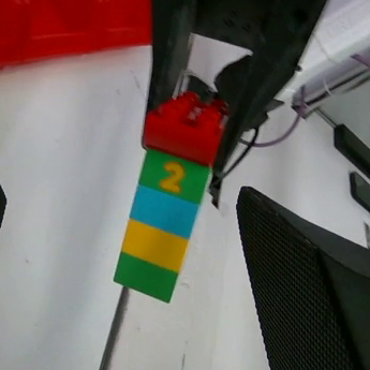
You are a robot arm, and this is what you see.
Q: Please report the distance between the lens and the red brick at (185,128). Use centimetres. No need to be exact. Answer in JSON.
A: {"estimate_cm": 18}
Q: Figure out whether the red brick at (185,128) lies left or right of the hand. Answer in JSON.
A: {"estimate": "right"}
